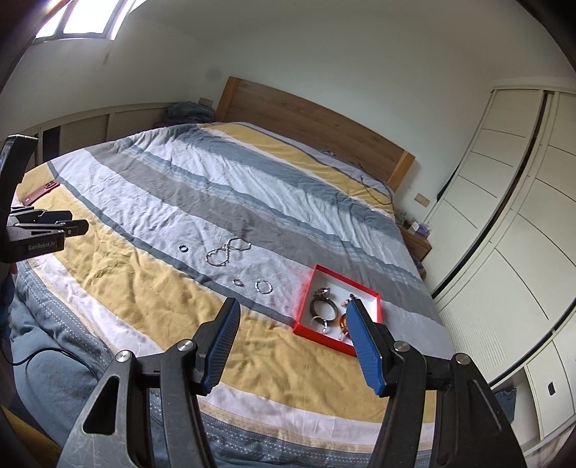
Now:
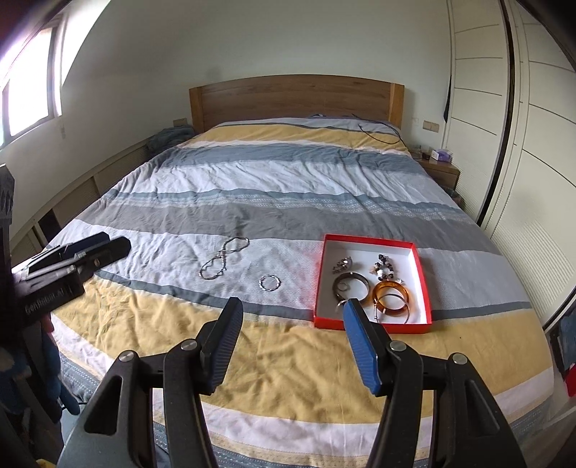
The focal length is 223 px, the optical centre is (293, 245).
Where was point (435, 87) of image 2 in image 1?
[441, 168]
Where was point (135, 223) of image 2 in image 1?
[146, 183]
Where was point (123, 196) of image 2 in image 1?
[137, 150]
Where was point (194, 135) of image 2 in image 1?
[213, 121]
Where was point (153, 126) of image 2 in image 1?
[181, 94]
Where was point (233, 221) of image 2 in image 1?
[240, 223]
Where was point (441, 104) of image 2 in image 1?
[440, 185]
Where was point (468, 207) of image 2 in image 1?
[427, 280]
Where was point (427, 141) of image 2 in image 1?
[414, 212]
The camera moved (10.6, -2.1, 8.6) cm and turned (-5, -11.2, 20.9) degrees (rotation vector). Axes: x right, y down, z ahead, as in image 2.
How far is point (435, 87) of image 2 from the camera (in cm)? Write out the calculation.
Same point in image 1: (441, 168)
Lens distortion: too large to triangulate
Depth ≈ 126.9 cm
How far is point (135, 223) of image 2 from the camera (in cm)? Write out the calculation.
Same point in image 1: (146, 183)
Lens distortion: too large to triangulate
Depth ≈ 61.5 cm
